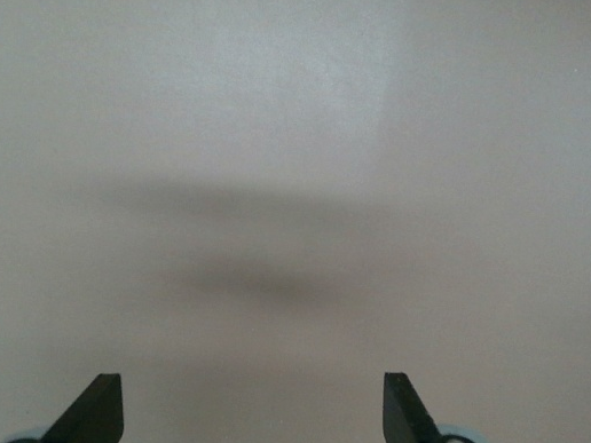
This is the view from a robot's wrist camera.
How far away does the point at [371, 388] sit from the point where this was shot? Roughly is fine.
About 51 centimeters.
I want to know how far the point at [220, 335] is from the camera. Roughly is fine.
About 48 centimeters.
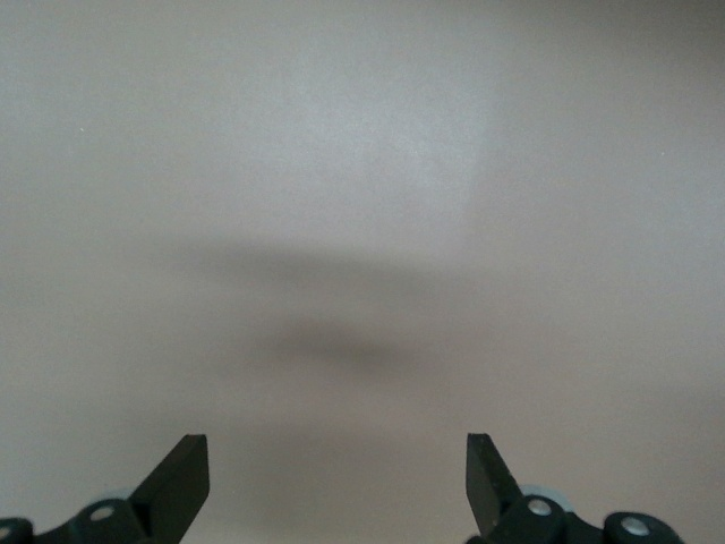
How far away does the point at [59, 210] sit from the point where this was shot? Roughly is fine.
About 43 centimeters.
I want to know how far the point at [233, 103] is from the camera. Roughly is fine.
About 42 centimeters.
